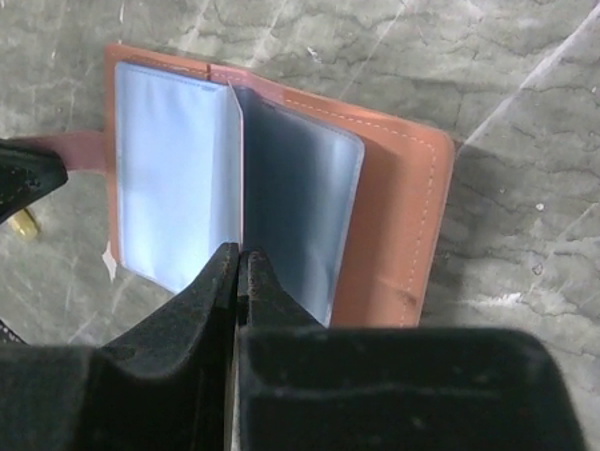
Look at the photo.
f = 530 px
Pixel (479, 235) sits 16cm from the camera.
Along the camera's viewing axis, pixel (599, 159) is 13cm out.
For pixel (200, 46) versus pixel (324, 187), closer to the camera is pixel (324, 187).
Of pixel (140, 107) and pixel (534, 151), the shallower in depth is pixel (534, 151).
The distance between the camera and pixel (487, 291) comes out to 16cm.
Pixel (479, 235) lies at a distance from pixel (324, 187) of about 5cm.
